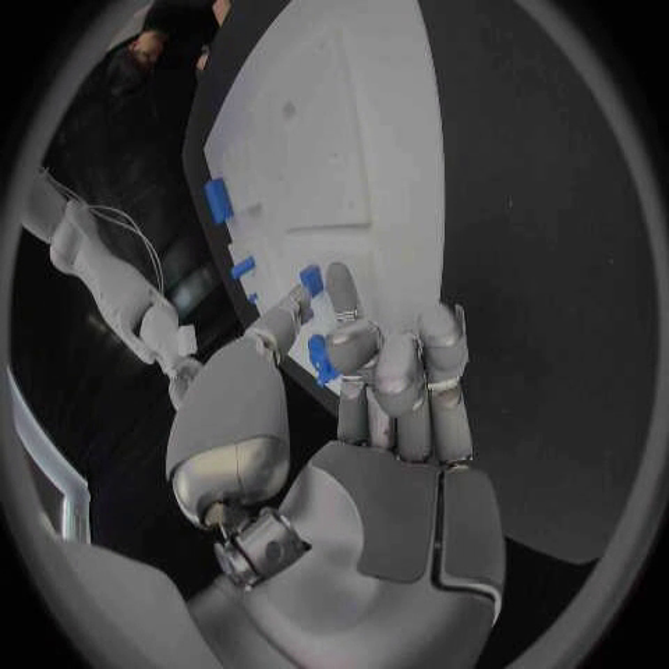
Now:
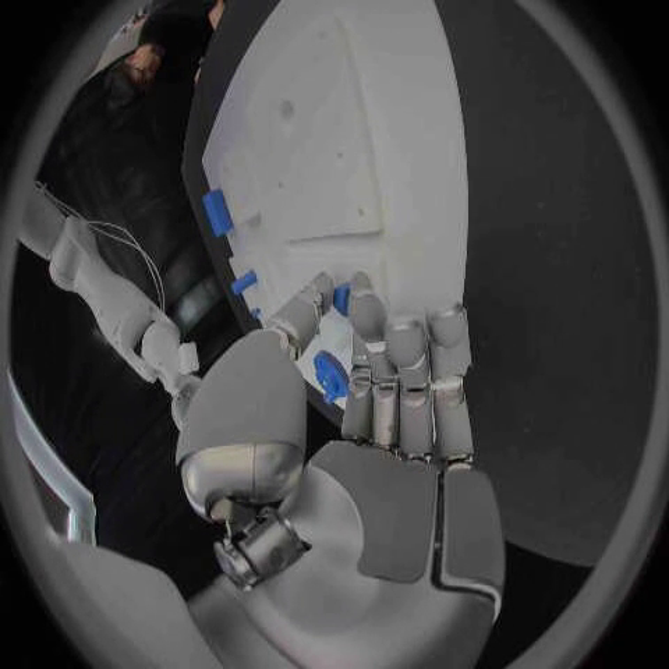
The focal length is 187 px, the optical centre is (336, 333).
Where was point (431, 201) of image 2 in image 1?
[413, 198]
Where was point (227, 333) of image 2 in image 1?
[224, 320]
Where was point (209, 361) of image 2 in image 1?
[208, 345]
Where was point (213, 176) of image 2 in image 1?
[215, 165]
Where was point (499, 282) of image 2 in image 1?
[475, 272]
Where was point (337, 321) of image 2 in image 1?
[328, 305]
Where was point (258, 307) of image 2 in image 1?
[255, 292]
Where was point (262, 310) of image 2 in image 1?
[259, 294]
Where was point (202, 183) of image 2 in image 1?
[203, 171]
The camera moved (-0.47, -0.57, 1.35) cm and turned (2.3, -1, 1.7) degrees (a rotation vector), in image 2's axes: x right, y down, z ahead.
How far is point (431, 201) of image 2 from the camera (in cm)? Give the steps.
In image 1: (413, 198)
Lens distortion: too large to triangulate
Depth by eye ≈ 8.2 cm
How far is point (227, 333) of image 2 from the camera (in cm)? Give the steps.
In image 1: (224, 320)
Lens distortion: too large to triangulate
Depth by eye ≈ 110.5 cm
